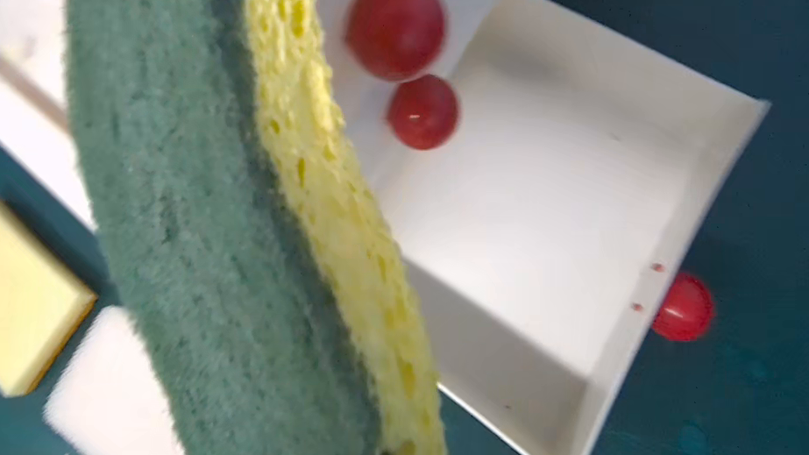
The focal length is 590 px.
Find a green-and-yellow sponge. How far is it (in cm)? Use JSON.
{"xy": [250, 248], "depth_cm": 9.1}
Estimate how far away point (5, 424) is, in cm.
38.5
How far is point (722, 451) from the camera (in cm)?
29.1
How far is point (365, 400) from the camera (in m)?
0.085
